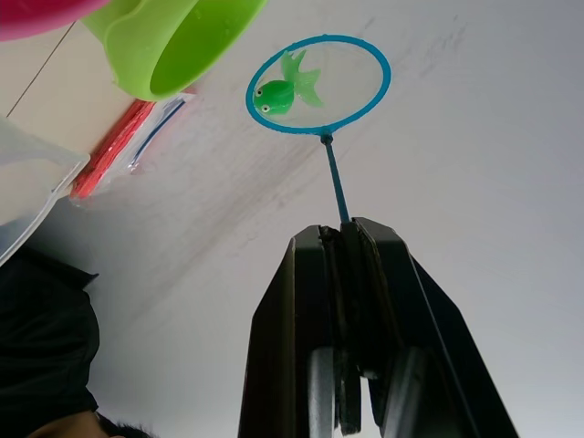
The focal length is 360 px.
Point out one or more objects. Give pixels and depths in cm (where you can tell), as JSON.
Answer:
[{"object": "net", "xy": [318, 84]}, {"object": "green toy fish", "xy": [285, 88], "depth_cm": 16.9}]

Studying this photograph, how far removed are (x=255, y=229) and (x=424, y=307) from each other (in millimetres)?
690

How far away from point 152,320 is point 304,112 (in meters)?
0.819

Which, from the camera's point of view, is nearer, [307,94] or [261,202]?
[307,94]

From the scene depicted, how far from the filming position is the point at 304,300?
0.065 metres

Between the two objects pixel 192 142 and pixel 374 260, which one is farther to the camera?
pixel 192 142

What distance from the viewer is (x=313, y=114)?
0.640ft

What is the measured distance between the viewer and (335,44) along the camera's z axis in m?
0.189

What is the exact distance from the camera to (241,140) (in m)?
0.674

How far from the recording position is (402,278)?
6.6 centimetres

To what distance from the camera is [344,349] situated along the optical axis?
0.067 m

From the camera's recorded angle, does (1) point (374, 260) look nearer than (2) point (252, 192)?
Yes

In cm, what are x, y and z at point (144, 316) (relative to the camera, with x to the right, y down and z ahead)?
(-35.7, 24.3, 86.6)

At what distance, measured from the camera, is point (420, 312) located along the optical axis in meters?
0.062

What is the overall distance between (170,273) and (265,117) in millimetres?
735

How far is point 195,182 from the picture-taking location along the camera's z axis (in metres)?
0.734

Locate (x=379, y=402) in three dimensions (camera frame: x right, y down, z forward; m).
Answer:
(0.016, 0.034, 0.065)

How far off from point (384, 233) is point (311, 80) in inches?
5.20
